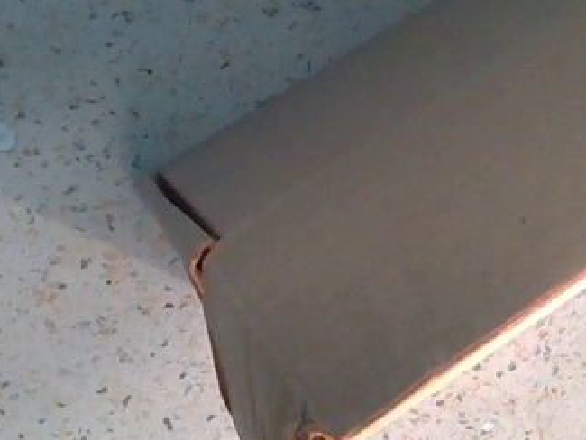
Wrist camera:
Query: How do pixel <511, 294> and pixel <36, 110> compare, which is closer to the camera?
[A] pixel <511, 294>
[B] pixel <36, 110>
Result: A
Query: What depth does the camera see pixel <473, 45> at?
[A] 284 mm
[B] 497 mm
[C] 867 mm
[D] 163 mm
Result: D
Query: Give me the range from the camera to pixel <278, 13>.
[A] 65 mm
[B] 199 mm
[C] 114 mm
[D] 38 mm
Result: B
Query: From the viewpoint of this shot, is pixel <215, 437> under 300 mm away?
[A] No
[B] Yes
Result: B
